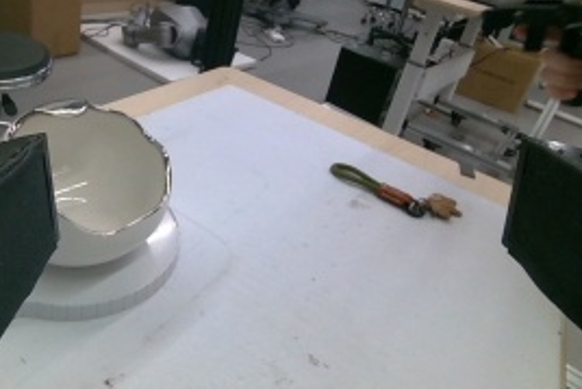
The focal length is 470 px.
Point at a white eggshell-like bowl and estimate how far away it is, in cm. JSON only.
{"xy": [109, 161], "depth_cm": 40.6}
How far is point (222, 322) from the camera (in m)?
0.36
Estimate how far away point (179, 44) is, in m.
2.54
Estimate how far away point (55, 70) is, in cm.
224.0
